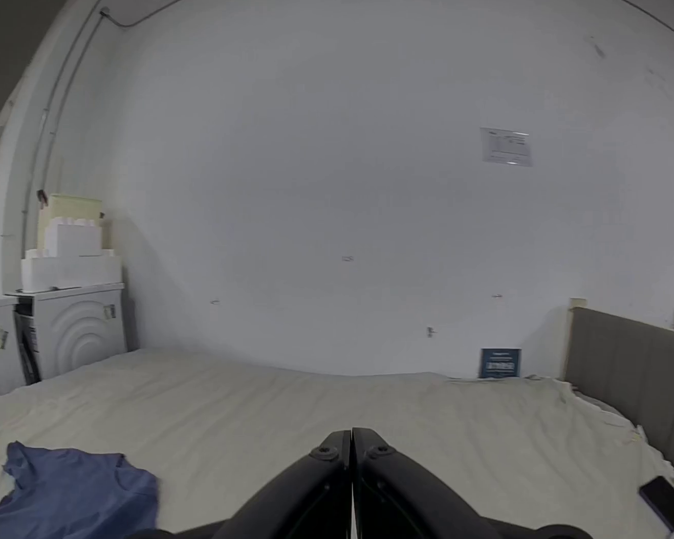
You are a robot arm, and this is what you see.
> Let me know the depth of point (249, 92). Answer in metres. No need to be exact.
1.29 metres
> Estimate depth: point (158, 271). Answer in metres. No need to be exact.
1.40 metres
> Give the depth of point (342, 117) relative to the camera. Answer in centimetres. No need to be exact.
119 centimetres
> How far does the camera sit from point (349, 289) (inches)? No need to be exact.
46 inches
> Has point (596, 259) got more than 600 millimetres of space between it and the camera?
yes
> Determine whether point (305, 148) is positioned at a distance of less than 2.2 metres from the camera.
yes
